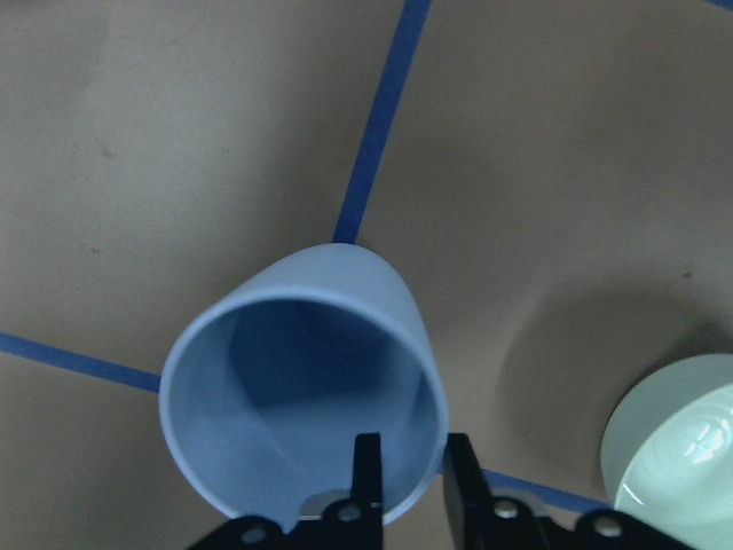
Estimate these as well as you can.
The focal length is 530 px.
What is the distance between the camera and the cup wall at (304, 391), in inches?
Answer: 8.1 in
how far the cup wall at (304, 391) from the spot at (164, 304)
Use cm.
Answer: 8.7 cm
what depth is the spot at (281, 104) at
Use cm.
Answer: 22.0 cm
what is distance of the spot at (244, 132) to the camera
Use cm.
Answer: 22.4 cm
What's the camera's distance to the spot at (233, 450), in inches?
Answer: 6.6 in
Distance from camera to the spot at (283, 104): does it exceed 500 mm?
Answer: no
